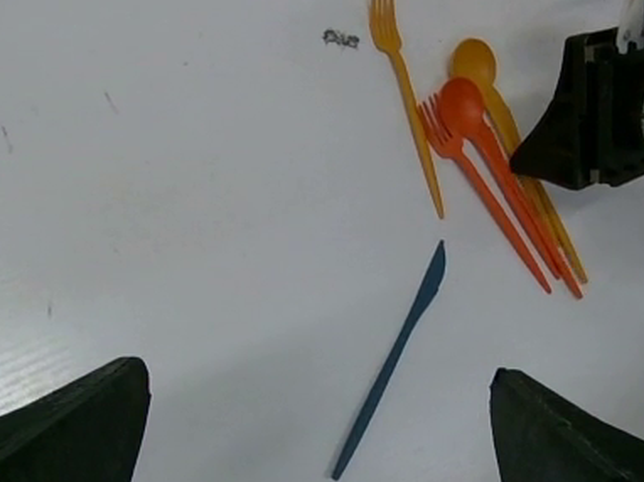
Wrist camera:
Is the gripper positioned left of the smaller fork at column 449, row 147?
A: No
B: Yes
B
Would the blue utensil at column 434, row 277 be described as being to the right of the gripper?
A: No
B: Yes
B
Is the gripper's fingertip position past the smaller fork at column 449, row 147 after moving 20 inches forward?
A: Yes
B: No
A
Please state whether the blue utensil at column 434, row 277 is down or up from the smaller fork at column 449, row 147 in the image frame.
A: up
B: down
B
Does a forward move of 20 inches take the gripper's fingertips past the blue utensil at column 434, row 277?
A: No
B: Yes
B
